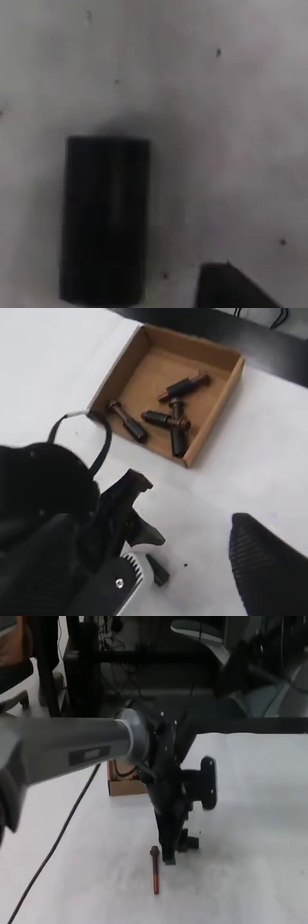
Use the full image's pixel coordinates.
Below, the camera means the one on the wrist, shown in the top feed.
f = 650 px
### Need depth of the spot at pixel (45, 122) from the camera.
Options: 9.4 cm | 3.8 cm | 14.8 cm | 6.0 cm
14.8 cm

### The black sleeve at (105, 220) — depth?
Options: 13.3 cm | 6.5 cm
13.3 cm

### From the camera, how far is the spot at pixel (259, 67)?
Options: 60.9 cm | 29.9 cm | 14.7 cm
14.7 cm

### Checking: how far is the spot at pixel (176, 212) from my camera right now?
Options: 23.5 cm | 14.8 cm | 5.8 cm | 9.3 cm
14.8 cm

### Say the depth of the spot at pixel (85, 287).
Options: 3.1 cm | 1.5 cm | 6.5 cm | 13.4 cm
13.4 cm

